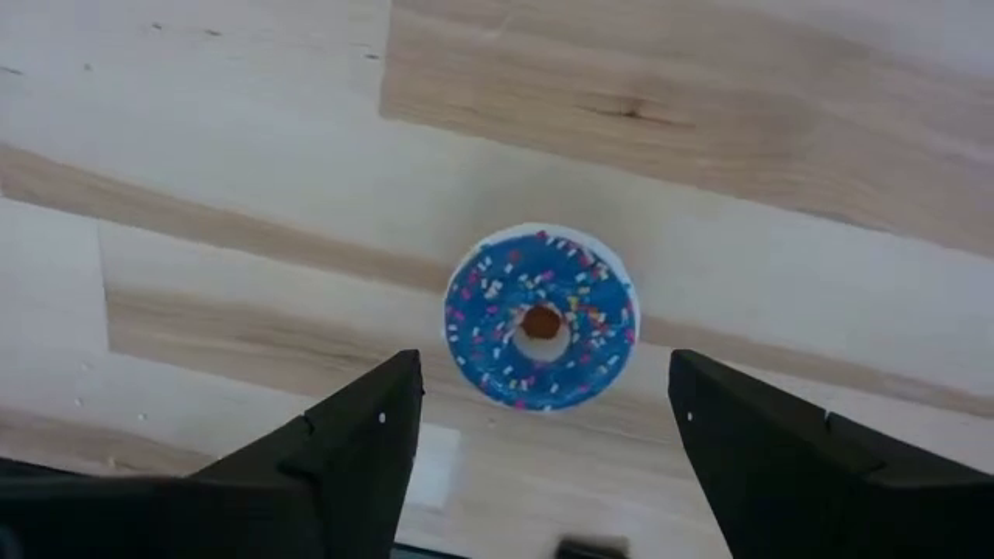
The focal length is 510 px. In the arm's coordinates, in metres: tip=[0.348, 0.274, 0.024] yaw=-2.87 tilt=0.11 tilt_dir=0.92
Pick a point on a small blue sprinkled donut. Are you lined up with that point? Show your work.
Small blue sprinkled donut: pixel (541, 320)
Going straight down, the gripper lands at: (548, 333)
Error right in the image ≈ -0.002 m
Error up in the image ≈ 0.004 m
Image right, in the arm's axes = (cos(yaw), sin(yaw)) = (cos(-2.87), sin(-2.87)) = (-0.963, -0.268)
Image up, in the arm's axes = (-sin(yaw), cos(yaw)) = (0.268, -0.963)
Move = error right × image right + error up × image up = -0.002 × (-0.963, -0.268) + 0.004 × (0.268, -0.963) = (0.003, -0.003) m
New position = tip + move = (0.348, 0.274) + (0.003, -0.003) = (0.351, 0.271) m
Distance to move = √(0.003² + (-0.003)²) = 0.004 m
Lined up (within 0.02 m)? 0.004 < 0.02, so yes
